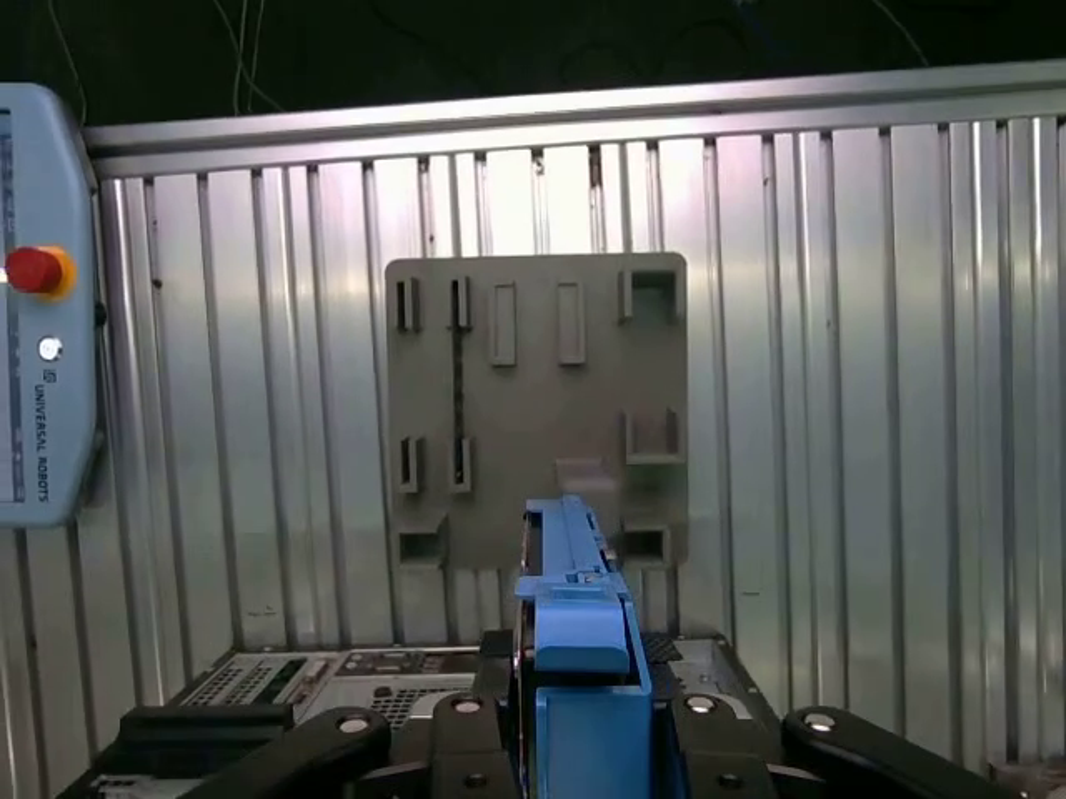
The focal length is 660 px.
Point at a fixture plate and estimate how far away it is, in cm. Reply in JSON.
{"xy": [533, 401], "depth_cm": 45.6}
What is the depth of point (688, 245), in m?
0.457
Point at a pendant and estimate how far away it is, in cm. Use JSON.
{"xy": [42, 333], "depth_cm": 43.4}
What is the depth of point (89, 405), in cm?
43.9
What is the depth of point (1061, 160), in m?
0.446
